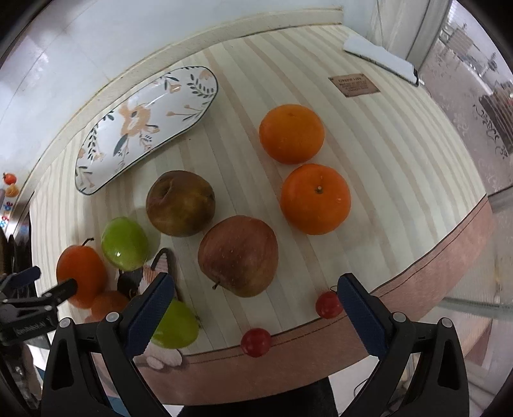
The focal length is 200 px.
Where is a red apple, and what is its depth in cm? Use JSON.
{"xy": [239, 255], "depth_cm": 14.2}
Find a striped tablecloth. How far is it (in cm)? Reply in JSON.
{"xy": [369, 160], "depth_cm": 19.7}
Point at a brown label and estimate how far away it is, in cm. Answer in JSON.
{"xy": [354, 85], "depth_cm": 22.3}
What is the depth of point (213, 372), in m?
0.17
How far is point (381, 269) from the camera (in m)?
0.17
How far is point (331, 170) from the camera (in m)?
0.16
